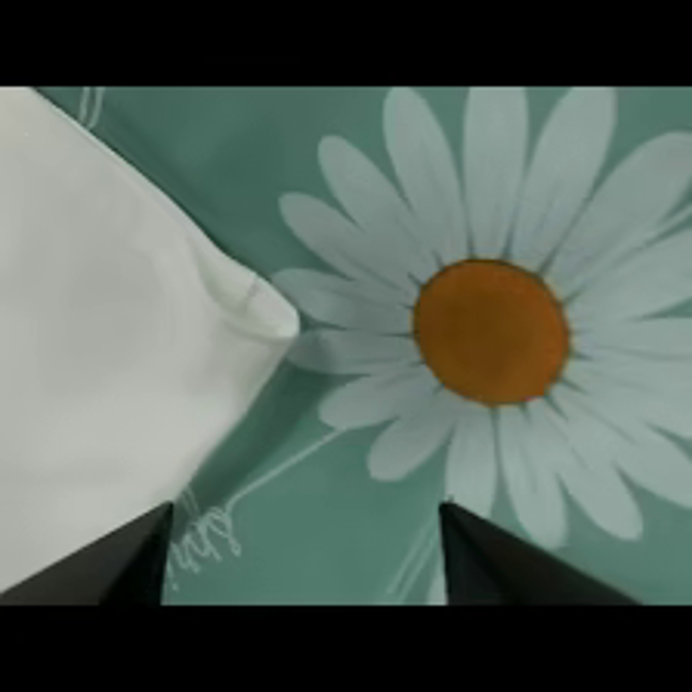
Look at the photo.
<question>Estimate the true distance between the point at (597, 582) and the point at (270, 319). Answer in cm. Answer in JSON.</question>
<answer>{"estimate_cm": 12}</answer>
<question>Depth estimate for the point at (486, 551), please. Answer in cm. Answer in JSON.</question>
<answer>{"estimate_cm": 16}</answer>
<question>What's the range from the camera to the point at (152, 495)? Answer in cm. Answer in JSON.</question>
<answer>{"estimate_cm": 27}</answer>
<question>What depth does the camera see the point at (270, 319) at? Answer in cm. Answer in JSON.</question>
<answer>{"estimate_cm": 22}</answer>
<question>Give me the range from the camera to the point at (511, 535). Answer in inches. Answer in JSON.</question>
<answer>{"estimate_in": 7}</answer>
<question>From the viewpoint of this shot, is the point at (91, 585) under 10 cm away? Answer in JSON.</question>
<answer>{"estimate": false}</answer>
